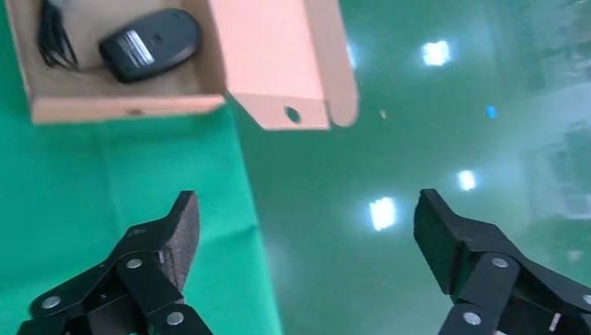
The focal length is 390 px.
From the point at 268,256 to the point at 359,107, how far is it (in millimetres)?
208

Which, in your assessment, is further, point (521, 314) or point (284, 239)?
point (284, 239)

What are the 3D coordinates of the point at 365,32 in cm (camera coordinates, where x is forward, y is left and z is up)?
(48.2, -8.5, 16.5)

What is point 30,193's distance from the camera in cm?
26.3

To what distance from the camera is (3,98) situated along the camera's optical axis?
10.41 inches

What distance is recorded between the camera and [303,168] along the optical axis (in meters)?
0.399

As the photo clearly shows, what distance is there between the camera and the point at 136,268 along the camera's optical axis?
0.329ft

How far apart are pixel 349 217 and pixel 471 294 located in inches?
13.06

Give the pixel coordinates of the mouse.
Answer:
[149, 43]

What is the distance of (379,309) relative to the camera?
0.422 meters

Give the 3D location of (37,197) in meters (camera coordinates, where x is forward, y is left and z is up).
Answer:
(0.265, 0.183, -0.022)

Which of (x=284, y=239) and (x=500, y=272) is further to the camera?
(x=284, y=239)

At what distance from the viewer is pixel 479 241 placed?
11.6 cm

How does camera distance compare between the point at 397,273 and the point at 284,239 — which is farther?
the point at 397,273

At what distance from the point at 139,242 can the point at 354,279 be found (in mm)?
333

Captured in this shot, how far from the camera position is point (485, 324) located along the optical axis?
0.081m

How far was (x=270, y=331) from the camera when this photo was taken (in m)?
0.353
